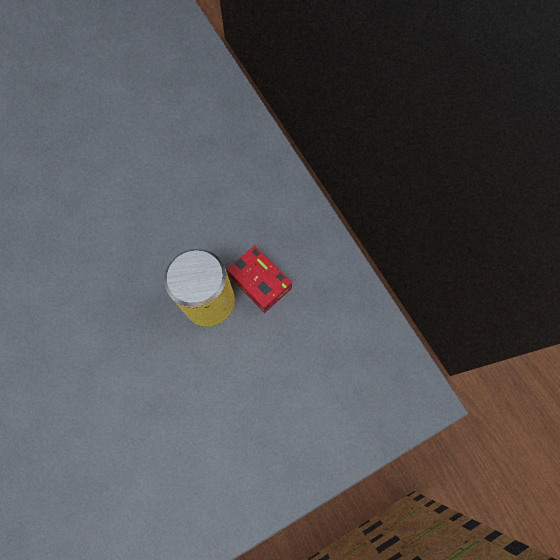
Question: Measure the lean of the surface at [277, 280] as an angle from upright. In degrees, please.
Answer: 90 deg

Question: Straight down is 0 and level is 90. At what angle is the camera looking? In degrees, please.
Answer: 19 deg

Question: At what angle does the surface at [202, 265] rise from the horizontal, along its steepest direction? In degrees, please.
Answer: 0 deg

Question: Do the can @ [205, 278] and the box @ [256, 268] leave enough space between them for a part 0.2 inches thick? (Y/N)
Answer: Y

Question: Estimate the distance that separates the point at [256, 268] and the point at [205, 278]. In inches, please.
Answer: 4.2 inches

